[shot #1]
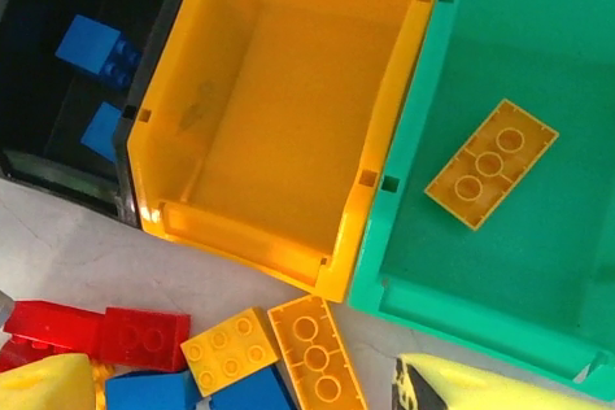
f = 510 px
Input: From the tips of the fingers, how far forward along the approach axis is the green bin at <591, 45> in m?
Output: 0.201 m
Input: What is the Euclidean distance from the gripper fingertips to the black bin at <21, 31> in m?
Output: 0.292 m
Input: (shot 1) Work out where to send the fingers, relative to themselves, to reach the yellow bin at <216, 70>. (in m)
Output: Left 0.013 m / up 0.003 m / forward 0.230 m
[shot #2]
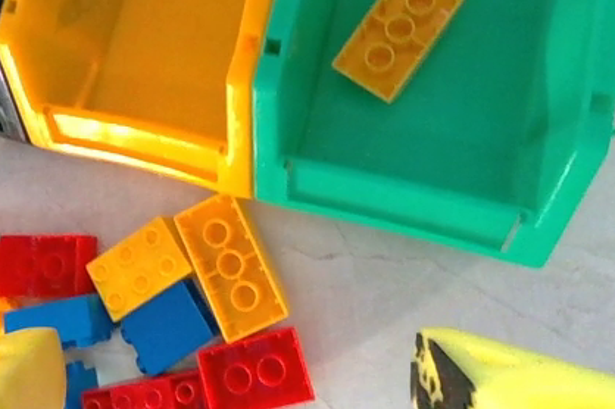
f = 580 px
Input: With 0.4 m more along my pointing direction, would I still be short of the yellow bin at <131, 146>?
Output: No
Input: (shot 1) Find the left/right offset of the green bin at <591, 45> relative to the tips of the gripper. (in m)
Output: Right 0.183 m
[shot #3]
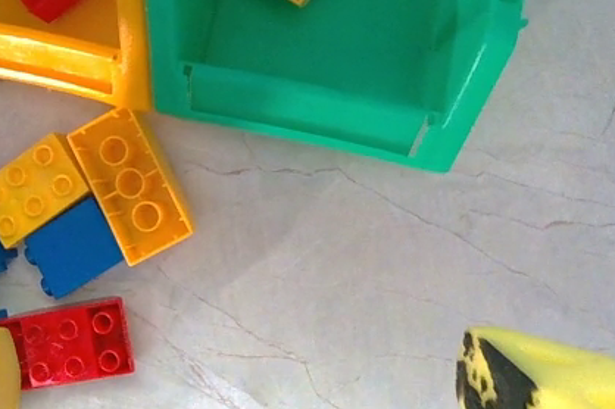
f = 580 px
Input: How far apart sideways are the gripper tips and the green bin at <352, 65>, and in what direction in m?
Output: Right 0.054 m
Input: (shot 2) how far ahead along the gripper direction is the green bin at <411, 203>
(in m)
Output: 0.131 m
